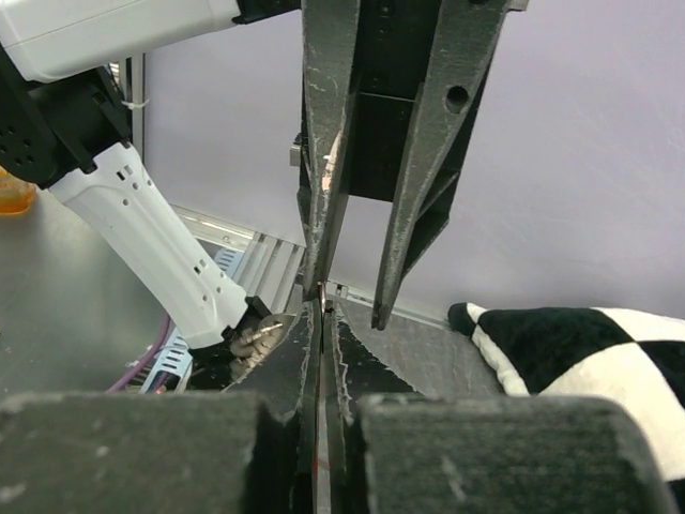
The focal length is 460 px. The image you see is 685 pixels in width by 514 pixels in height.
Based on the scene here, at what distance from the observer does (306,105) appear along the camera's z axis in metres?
0.164

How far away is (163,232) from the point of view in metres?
0.405

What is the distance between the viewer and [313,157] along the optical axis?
0.529 ft

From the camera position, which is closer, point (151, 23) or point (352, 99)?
point (352, 99)

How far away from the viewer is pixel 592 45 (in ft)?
1.779

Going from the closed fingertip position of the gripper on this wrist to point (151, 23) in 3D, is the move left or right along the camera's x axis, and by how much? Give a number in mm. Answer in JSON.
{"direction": "left", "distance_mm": 109}

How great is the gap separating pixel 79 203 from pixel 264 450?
39.7 cm

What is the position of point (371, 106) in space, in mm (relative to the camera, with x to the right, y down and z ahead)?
(11, -60, 184)

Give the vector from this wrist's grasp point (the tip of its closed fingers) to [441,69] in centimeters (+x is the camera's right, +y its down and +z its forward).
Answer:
(3.9, -8.0, 0.6)

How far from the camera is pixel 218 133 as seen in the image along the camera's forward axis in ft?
2.232

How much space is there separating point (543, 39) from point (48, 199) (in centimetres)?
72.8

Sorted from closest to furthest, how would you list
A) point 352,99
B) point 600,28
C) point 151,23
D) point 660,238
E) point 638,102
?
point 352,99
point 151,23
point 600,28
point 638,102
point 660,238

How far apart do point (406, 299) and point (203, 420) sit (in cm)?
78.9

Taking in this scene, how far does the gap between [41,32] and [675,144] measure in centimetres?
69.1

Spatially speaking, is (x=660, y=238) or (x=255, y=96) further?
(x=660, y=238)

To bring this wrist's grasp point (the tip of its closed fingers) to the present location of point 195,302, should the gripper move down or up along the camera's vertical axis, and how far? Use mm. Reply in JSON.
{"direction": "down", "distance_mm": 25}

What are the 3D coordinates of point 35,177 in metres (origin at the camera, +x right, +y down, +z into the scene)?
(-0.236, -0.061, 0.347)

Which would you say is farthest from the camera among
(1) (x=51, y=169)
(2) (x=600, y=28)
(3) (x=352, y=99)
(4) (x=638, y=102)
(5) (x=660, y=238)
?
(5) (x=660, y=238)

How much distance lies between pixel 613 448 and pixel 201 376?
47.1 centimetres

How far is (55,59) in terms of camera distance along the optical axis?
30.0cm

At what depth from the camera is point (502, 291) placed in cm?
78.7

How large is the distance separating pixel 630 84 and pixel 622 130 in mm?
58

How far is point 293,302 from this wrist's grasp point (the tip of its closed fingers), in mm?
557

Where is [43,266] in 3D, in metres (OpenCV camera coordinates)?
(-0.405, 0.013, 0.609)

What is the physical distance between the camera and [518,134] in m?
0.619

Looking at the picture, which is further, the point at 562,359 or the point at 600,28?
the point at 562,359

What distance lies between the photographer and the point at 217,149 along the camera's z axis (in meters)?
0.698
